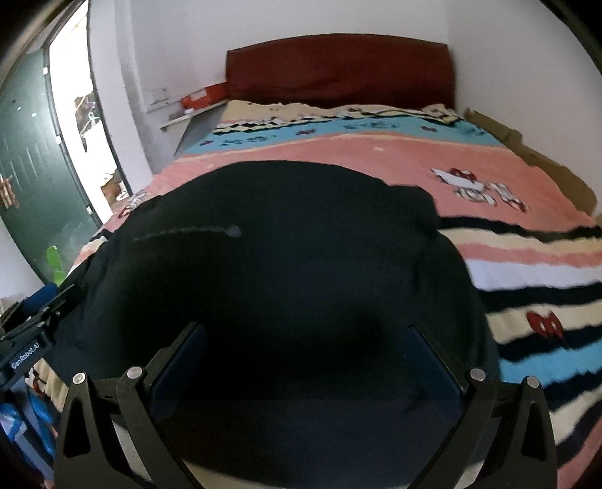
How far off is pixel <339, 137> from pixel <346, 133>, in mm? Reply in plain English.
The straight-line distance between pixel <346, 133> and pixel <339, 137> is 64 mm.
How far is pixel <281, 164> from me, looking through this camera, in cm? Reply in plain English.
Measured from the camera, pixel <281, 164> is 22.5 cm away.
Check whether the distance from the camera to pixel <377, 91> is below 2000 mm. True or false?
True.
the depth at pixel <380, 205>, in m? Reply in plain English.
From where the picture was taken, pixel <380, 205> is about 0.208 m away.
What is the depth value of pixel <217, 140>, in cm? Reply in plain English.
Seen from the camera, pixel <217, 140> lies at a depth of 99.1 cm.
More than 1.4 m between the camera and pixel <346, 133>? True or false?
False.
